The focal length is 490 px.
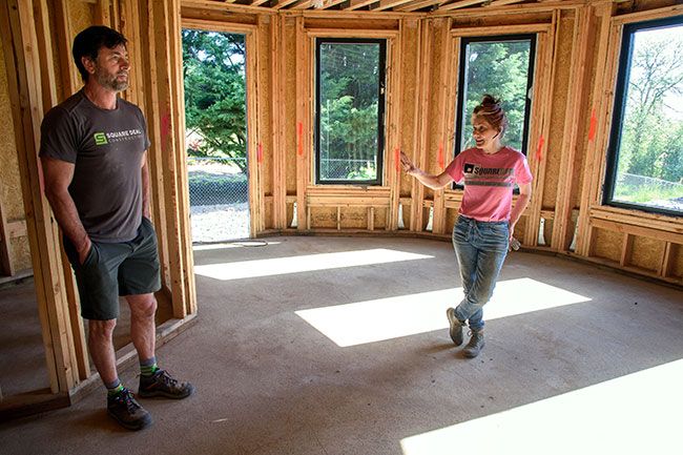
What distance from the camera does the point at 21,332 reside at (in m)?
3.53

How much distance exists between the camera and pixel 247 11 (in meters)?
6.13

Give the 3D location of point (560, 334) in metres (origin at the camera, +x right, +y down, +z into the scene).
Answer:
(1.66, 0.81, 3.70)

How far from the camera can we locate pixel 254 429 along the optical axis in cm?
248

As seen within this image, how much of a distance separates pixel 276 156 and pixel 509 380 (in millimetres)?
4535

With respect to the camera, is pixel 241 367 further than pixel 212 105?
No

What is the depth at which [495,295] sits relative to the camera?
4555mm

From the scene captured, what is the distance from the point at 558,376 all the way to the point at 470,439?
3.16ft

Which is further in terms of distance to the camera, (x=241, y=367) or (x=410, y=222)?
(x=410, y=222)

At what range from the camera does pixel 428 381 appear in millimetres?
2992

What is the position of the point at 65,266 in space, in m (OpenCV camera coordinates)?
(-1.49, 0.21, 2.64)

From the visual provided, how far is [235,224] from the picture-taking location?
8.23 meters

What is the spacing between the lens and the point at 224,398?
9.04ft

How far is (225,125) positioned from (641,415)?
1024 centimetres

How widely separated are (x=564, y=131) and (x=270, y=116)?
12.1 ft

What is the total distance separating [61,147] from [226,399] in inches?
61.7

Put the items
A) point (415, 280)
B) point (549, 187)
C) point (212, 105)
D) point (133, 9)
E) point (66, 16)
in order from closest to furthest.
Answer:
point (66, 16) < point (133, 9) < point (415, 280) < point (549, 187) < point (212, 105)

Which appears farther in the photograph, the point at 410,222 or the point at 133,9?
the point at 410,222

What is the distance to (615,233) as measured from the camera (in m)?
5.50

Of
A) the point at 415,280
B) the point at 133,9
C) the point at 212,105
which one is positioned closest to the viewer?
the point at 133,9

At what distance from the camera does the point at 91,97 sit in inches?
88.4

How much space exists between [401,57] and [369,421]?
16.9ft

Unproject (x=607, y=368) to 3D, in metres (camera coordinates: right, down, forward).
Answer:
(1.74, 0.92, 3.20)
